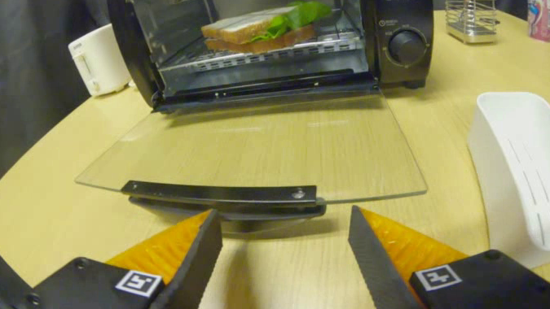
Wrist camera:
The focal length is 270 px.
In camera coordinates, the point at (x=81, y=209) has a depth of 0.22 meters.
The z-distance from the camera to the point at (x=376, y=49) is 0.23 meters.
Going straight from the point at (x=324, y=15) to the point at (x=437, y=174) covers 0.21 meters.
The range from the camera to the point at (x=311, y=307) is 0.12 meters.
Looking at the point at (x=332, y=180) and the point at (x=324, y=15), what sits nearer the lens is the point at (x=332, y=180).
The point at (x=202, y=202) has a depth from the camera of 0.14 meters.
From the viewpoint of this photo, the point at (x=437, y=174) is 0.17 meters away.
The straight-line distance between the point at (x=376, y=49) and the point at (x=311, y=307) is 0.25 meters.
